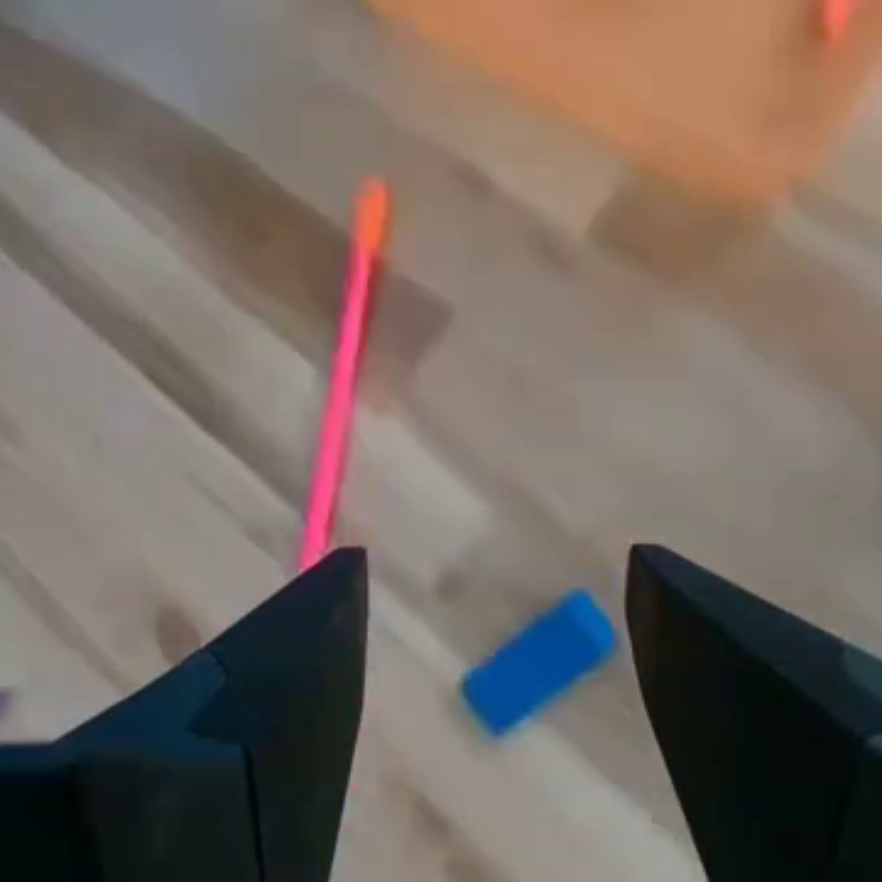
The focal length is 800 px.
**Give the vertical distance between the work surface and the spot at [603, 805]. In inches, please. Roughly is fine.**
0 inches

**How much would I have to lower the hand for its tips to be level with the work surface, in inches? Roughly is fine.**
6 inches

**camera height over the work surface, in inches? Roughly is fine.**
10 inches

